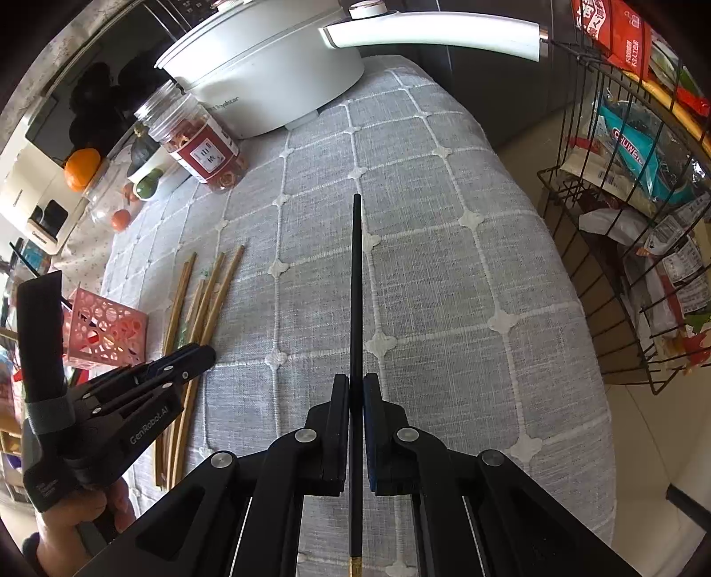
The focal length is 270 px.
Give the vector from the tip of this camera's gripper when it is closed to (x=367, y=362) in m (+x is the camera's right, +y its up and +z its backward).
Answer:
(0.005, 0.008, -0.024)

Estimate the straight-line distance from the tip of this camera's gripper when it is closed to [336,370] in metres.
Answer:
0.032

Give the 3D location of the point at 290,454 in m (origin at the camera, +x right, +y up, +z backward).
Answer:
(-0.018, -0.038, -0.065)

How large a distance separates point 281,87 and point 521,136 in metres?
0.611

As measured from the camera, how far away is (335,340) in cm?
16.5

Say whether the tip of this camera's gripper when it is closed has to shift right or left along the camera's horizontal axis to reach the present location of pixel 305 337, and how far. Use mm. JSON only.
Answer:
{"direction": "left", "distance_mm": 34}

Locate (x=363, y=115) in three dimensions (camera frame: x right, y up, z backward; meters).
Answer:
(0.006, 0.203, -0.228)

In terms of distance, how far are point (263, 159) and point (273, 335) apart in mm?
202

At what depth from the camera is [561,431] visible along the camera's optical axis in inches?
4.06

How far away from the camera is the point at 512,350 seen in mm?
128

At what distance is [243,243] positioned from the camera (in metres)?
0.219

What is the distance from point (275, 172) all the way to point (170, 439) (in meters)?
0.267

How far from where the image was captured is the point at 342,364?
15.8 cm

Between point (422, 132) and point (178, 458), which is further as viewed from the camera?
point (422, 132)

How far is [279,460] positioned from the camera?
0.062m

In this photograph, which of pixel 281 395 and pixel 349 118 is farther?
pixel 349 118

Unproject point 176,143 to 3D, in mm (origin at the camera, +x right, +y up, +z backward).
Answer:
(-174, 163, -182)

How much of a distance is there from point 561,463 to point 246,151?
1.325ft

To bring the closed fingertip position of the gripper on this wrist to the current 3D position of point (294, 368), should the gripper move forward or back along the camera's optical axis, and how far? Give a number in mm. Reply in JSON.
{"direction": "forward", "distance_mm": 38}

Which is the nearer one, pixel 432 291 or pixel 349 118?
pixel 432 291

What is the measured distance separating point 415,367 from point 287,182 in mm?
195

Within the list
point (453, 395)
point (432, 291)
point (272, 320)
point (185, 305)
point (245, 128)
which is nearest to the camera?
point (453, 395)

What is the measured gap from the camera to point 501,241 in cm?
14.8

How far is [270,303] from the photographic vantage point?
189 millimetres

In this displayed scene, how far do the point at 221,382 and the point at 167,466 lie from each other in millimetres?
109

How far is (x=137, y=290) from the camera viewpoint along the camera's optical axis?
0.265m

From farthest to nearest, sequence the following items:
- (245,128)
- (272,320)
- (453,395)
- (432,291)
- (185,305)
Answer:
(245,128) → (185,305) → (272,320) → (432,291) → (453,395)
